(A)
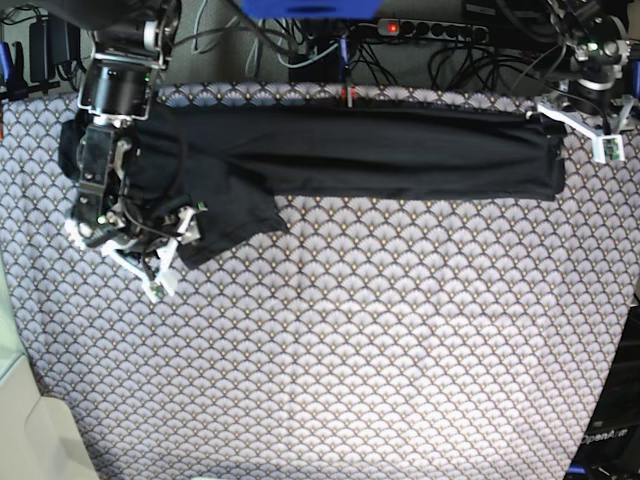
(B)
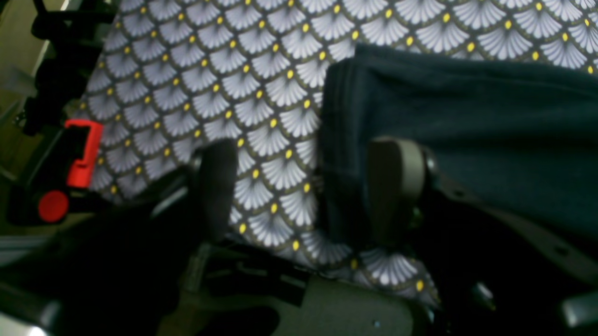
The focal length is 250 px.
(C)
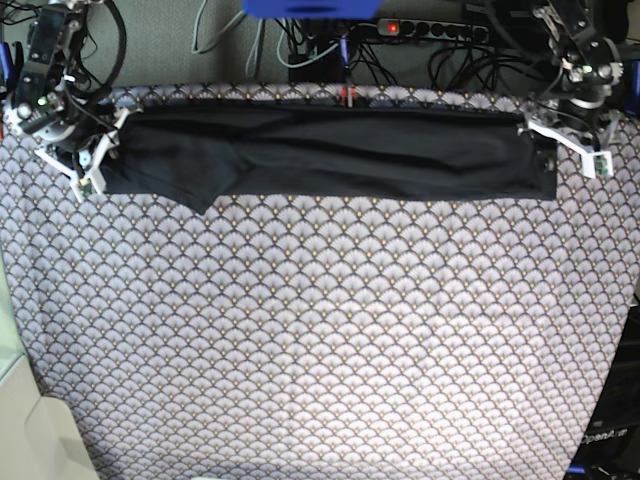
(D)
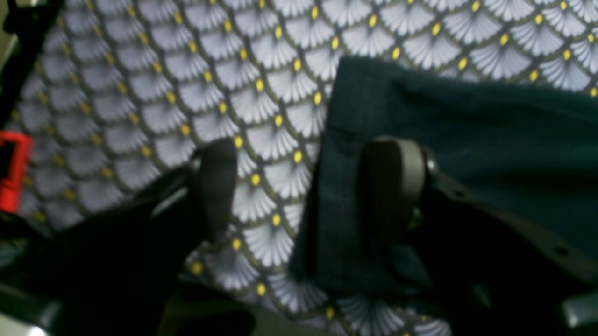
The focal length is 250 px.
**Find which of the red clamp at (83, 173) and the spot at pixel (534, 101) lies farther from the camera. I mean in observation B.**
The red clamp at (83, 173).

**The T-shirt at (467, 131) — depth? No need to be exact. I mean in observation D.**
Around 14 centimeters.

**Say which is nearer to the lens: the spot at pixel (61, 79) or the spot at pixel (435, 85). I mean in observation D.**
The spot at pixel (435, 85).

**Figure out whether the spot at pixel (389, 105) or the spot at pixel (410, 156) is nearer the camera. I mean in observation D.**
The spot at pixel (410, 156).

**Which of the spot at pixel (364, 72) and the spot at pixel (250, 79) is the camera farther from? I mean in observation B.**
The spot at pixel (250, 79).

